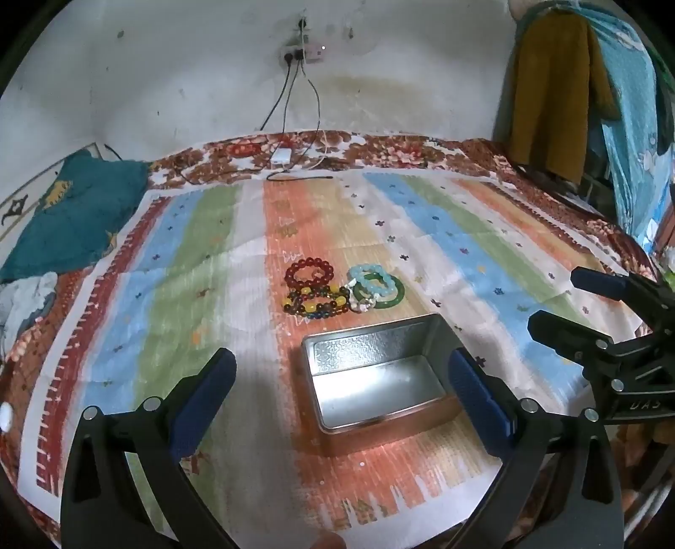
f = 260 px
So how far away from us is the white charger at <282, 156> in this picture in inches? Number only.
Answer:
34.1
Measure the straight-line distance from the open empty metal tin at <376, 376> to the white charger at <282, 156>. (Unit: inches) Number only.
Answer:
33.8
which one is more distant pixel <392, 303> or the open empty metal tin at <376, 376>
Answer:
pixel <392, 303>
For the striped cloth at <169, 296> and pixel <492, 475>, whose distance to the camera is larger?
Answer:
striped cloth at <169, 296>
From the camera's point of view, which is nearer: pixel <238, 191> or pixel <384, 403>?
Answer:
pixel <384, 403>
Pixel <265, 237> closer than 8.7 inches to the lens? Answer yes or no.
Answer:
No
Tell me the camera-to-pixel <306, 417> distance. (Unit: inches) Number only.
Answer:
8.8
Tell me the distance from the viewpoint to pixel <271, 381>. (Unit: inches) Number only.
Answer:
9.9
